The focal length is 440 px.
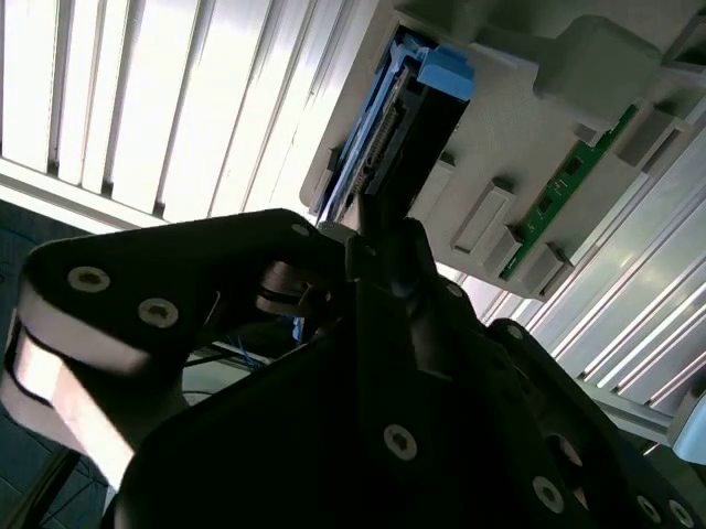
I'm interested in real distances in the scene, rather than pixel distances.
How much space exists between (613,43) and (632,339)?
1.059ft

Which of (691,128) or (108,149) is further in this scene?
(108,149)

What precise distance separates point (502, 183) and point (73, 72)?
295 mm

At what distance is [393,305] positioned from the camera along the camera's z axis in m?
0.097

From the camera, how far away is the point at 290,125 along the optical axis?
29.6 centimetres

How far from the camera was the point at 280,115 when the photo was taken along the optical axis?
11.51 inches

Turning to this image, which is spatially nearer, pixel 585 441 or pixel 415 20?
pixel 585 441

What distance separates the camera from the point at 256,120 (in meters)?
0.295

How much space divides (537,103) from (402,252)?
0.641 feet

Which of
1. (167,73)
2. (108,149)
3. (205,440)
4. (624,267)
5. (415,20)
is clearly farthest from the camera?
(624,267)

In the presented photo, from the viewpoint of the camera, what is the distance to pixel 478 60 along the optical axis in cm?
26.2

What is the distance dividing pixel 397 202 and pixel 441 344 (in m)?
0.064

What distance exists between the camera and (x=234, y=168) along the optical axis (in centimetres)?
31.4

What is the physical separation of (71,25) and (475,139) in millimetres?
265

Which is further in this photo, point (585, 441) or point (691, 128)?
point (691, 128)

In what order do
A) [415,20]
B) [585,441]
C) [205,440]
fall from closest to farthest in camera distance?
[205,440], [585,441], [415,20]

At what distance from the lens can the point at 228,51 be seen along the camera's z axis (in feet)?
0.895

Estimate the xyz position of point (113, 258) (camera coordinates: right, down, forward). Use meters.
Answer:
(-0.044, -0.001, 0.080)

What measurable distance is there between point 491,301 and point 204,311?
1.030 feet

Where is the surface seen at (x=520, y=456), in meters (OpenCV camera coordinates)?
(0.027, 0.032, 0.070)

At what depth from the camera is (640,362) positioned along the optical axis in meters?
0.390

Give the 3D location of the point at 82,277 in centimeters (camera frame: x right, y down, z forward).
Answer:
(-4.7, 0.3, 7.5)

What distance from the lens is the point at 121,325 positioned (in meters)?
0.069
